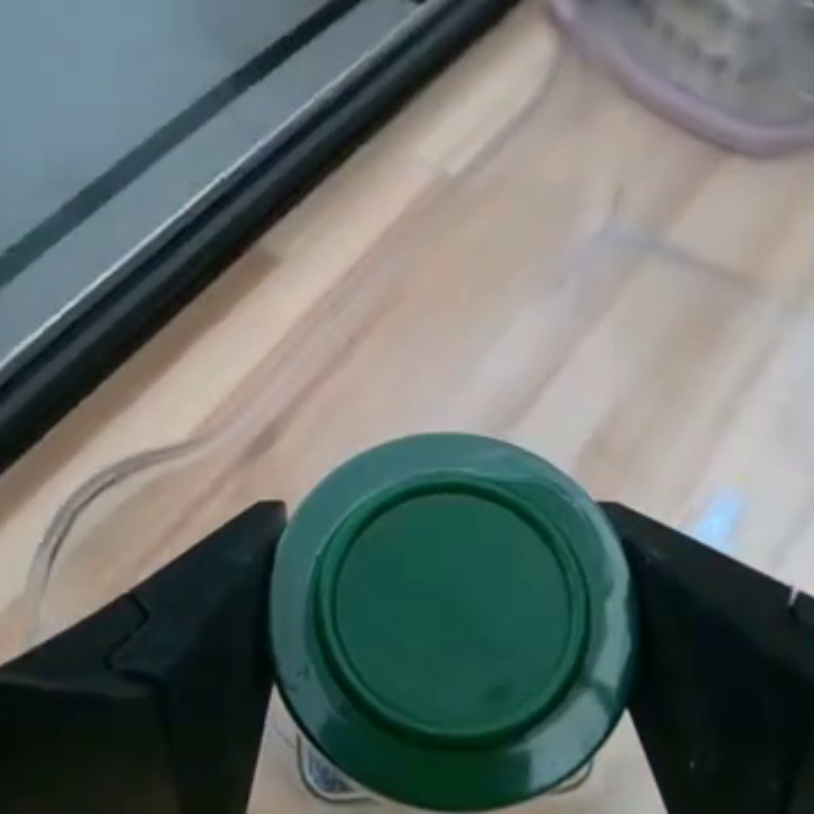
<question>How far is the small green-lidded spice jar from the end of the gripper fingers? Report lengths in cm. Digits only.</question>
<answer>3.0</answer>
